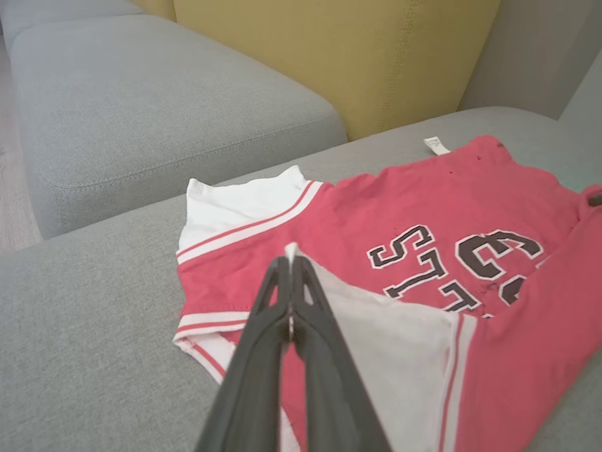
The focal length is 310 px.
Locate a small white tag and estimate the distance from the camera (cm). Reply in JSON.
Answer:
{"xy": [437, 145], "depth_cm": 41.6}

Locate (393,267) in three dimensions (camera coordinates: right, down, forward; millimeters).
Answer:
(75, 34, 252)

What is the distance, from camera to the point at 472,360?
185 millimetres

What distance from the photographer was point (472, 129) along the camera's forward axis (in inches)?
19.93

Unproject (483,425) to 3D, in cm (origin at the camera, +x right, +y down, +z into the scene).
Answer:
(10.2, 11.1, 16.5)

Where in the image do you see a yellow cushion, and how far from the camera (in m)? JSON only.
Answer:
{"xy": [326, 56], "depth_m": 0.676}

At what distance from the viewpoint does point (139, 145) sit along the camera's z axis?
44.6 cm

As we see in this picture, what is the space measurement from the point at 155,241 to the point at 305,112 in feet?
1.353

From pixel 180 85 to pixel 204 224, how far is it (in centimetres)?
41.7

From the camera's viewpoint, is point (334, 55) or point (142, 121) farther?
point (334, 55)

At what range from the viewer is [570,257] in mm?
259

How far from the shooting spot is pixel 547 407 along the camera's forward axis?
0.175m

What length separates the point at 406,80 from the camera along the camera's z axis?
603 mm

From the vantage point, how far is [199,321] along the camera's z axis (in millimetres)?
202

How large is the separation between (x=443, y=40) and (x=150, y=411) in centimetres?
70.6

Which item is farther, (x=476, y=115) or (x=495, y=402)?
(x=476, y=115)

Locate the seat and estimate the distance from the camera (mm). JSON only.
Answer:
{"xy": [44, 326], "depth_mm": 205}

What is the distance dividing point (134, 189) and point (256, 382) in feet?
1.430

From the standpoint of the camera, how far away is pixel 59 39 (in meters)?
0.827

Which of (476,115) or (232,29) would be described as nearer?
(476,115)

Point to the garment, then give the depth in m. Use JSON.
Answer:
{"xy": [402, 207], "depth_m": 0.311}
